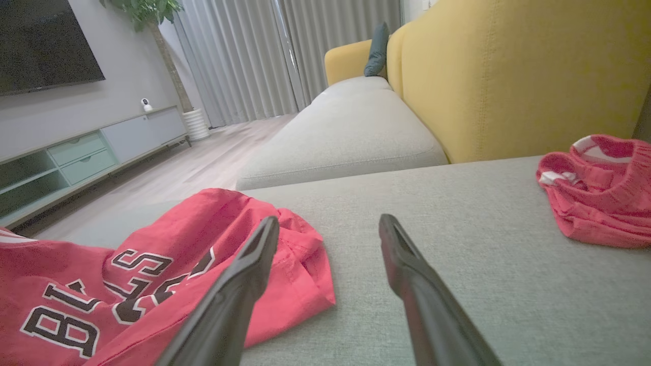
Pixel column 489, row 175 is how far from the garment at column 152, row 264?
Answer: Roughly 42.1cm.
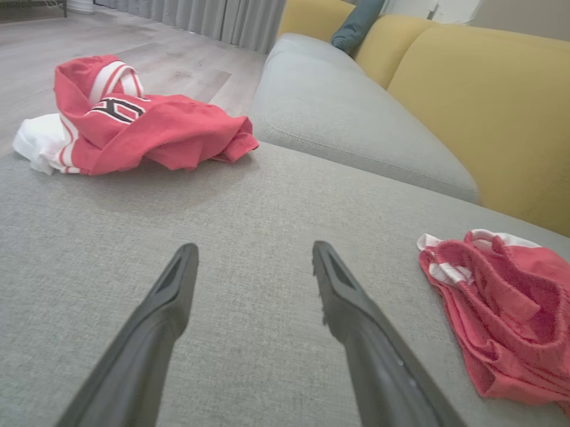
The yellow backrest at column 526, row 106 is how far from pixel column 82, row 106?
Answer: Roughly 89.6cm.
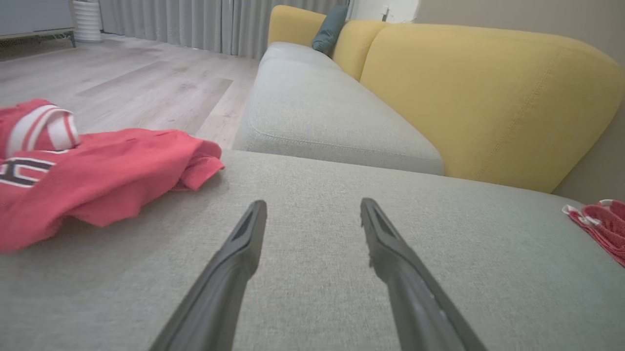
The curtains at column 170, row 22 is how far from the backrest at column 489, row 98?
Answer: Roughly 379.4cm.
